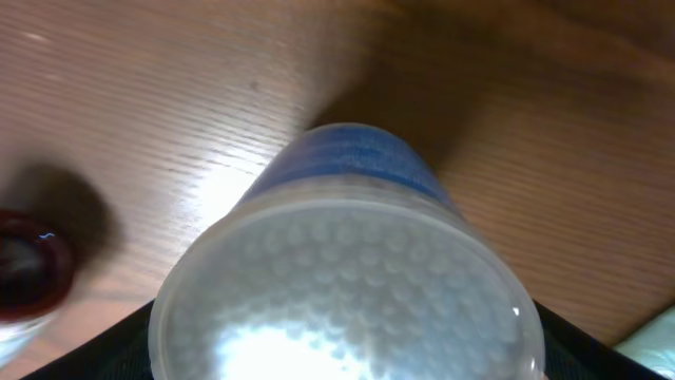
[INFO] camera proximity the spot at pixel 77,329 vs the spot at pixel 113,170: spot at pixel 113,170
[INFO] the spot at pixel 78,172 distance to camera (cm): 17.8
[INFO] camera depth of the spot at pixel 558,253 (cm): 17.7
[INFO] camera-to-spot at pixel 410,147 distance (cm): 16.1
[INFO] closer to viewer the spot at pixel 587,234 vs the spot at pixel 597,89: spot at pixel 597,89
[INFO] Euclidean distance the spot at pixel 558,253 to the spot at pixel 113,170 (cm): 23.6
